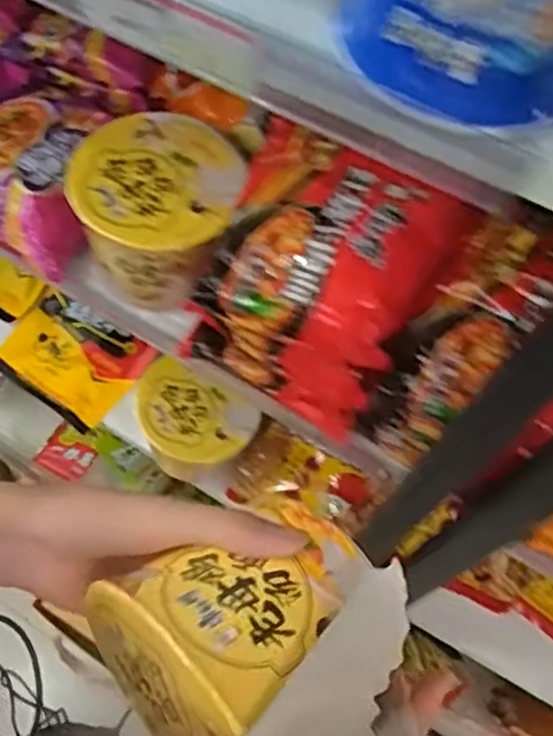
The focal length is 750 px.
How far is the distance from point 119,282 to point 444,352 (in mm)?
254

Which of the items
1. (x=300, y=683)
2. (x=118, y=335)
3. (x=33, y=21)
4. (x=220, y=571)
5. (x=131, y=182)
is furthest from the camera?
(x=118, y=335)

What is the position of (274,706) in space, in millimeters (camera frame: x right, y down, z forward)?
(-3, 132, 292)

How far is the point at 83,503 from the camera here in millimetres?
350

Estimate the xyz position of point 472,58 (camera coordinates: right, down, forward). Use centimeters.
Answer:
(7.3, -12.1, 31.6)

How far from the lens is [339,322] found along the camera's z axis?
492mm

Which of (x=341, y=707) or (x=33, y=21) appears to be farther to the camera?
(x=33, y=21)

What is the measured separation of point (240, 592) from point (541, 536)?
29.1 cm

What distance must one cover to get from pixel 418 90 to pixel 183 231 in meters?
0.24

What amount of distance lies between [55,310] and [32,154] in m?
0.35

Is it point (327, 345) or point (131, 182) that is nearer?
point (327, 345)

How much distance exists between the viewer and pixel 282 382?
0.59 metres

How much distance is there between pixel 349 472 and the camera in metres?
0.82

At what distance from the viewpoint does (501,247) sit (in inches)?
21.28

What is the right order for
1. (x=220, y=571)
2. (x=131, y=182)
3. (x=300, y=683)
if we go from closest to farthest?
(x=300, y=683)
(x=220, y=571)
(x=131, y=182)

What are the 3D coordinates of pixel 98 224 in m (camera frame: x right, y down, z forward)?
(-0.136, -0.108, 0.550)

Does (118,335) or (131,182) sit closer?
(131,182)

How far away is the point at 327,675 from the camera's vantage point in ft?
0.99

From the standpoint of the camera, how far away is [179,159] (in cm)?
58.2

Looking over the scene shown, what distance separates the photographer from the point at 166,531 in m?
0.35

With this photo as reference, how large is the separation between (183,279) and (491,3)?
0.34m

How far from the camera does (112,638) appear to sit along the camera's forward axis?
0.35 m

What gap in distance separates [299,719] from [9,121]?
0.54m
